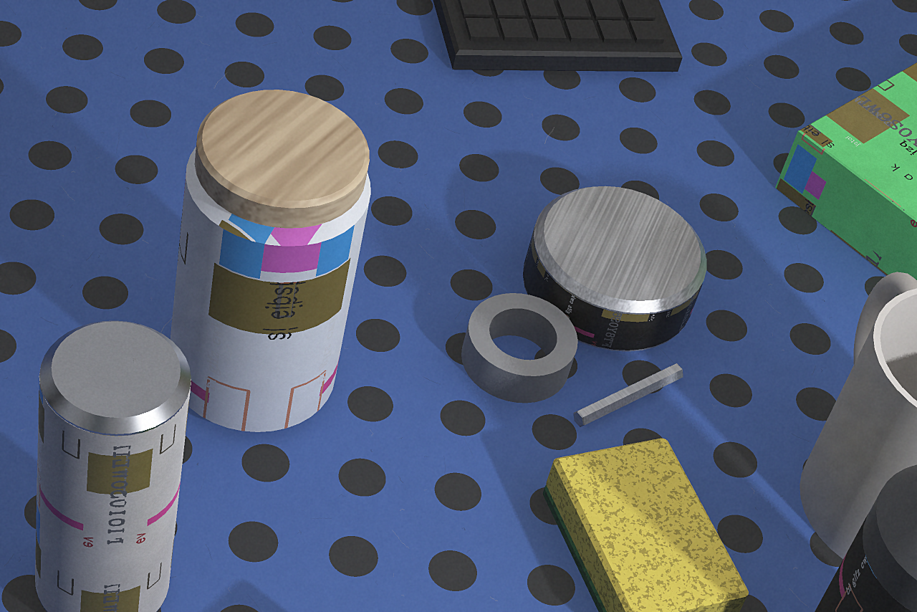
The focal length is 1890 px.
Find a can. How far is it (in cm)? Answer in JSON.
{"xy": [109, 467], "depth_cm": 66.7}
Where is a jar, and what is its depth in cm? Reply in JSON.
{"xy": [269, 256], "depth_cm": 74.6}
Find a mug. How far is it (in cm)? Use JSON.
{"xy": [867, 418], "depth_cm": 79.6}
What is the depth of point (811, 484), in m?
0.849
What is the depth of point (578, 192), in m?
0.924
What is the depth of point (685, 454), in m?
0.867
